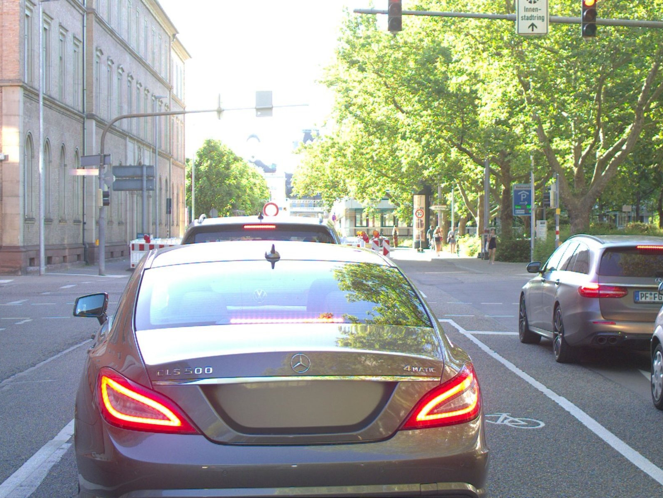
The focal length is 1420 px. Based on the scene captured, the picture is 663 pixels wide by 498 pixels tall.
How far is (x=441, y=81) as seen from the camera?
6536 cm

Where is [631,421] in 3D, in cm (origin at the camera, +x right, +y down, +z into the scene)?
(243, 139, 1150)

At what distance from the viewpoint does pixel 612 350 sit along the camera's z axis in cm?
1585

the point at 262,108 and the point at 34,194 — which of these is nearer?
the point at 34,194

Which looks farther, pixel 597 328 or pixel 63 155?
pixel 63 155

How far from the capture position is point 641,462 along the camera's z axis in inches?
372

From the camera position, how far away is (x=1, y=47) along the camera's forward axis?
145ft

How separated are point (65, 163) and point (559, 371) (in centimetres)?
3676

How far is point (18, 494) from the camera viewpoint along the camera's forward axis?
8230mm

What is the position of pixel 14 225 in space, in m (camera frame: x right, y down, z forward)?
(-9.91, -0.71, 44.35)

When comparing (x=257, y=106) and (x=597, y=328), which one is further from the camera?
(x=257, y=106)

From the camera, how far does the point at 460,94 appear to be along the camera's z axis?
65.6 m

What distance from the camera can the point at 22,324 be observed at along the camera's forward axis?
22929 millimetres

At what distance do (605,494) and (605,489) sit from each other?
7cm

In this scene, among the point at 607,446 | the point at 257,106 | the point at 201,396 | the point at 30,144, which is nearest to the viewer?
the point at 201,396

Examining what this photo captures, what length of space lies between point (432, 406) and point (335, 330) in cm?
63

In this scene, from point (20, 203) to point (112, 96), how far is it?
1579cm

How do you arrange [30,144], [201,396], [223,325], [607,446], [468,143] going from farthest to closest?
[468,143]
[30,144]
[607,446]
[223,325]
[201,396]

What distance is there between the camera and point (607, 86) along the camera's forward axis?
53162 mm

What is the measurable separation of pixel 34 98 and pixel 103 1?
13113 mm

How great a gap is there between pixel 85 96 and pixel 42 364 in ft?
127

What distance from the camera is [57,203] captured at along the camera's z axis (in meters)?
44.8

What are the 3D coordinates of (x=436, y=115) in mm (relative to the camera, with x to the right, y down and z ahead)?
(5003, -6311, 67815)
